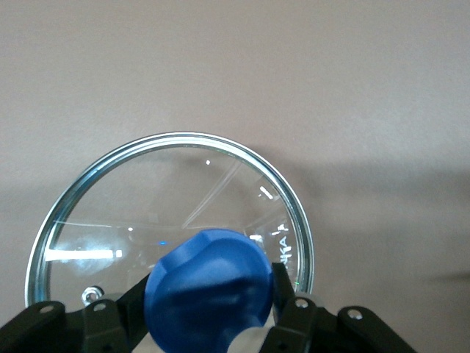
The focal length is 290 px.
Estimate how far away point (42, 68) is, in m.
0.248
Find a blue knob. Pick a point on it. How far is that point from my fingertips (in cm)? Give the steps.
Where the fingertips would meet: pixel (219, 287), depth ≈ 16.4 cm
Blue knob: pixel (209, 290), depth ≈ 12.4 cm
Ahead = object depth - fingertip depth = 12.4 - 16.4 = -4.0 cm
Right of the fingertips ≈ -0.2 cm
Down from the fingertips ≈ -1.4 cm
Straight-line distance = √(ahead² + right² + down²) = √((-4.0)² + (-0.2)² + (-1.4)²) = 4.2 cm
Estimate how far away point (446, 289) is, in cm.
26.1
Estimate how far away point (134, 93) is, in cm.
25.0
